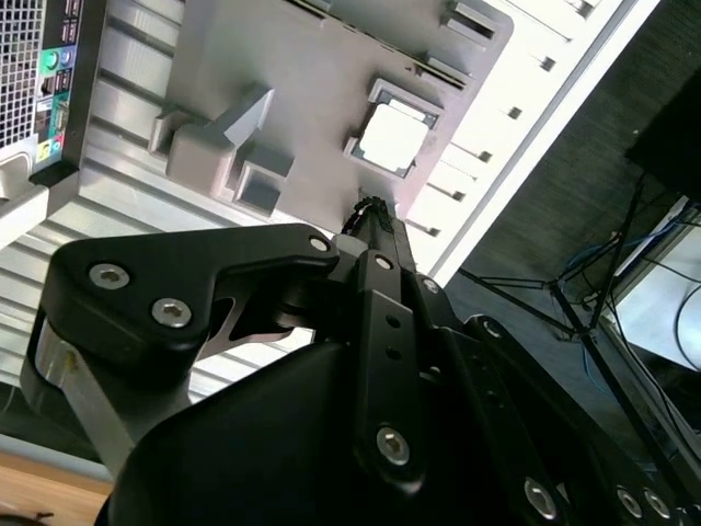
Question: Given the cpu @ (393,141) and the spot at pixel (625,345), return the one closer to the camera.
Answer: cpu @ (393,141)

Question: Distance of the spot at pixel (693,285) from the lens? Measure in m. Leave out the unit.
Answer: 1.232

Question: Let me know the depth of the spot at pixel (338,158). Measure in m. Leave out the unit.
Answer: 0.356

Question: Could you figure out which of the spot at pixel (477,395) and the spot at pixel (336,310) is farther away?
Answer: spot at pixel (336,310)

Question: Is the spot at pixel (219,437) less than 0.048 m away from where the picture was taken?
Answer: Nope.

Question: Less than 0.6 m between the lens and the spot at pixel (664,258)?
Answer: Nope.

